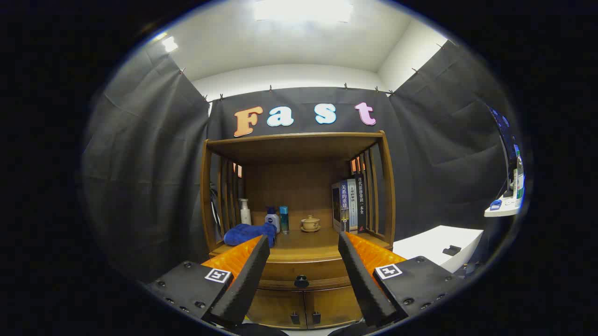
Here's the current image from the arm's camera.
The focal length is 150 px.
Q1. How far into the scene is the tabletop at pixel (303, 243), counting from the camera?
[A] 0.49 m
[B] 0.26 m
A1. [A]

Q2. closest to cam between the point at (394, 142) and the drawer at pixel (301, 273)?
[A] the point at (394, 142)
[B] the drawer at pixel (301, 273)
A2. [B]

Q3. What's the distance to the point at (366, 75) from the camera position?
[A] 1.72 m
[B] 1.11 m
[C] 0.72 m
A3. [A]

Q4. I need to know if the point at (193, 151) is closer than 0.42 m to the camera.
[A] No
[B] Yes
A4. [A]

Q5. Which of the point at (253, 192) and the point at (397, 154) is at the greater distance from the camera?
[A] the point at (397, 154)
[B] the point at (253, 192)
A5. [A]

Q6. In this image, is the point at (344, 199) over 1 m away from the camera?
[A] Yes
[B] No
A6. [B]

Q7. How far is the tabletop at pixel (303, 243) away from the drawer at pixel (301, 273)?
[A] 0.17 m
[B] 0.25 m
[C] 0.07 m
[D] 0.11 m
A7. [A]

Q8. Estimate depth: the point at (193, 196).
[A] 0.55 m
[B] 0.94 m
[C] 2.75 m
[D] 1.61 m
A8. [B]

